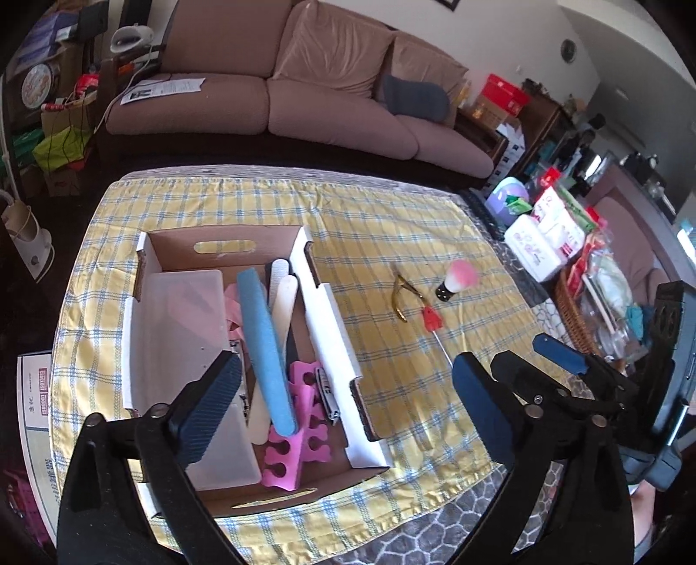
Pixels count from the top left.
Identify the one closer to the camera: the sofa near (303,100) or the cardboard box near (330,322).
The closer one is the cardboard box.
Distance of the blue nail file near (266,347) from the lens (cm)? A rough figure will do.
Maybe 22 cm.
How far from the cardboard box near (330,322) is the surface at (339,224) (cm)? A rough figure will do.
roughly 21 cm
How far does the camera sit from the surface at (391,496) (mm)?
190 mm from the camera.
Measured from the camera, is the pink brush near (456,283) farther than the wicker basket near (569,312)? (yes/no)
No.
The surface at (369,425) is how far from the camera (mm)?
Roughly 190 mm from the viewpoint.
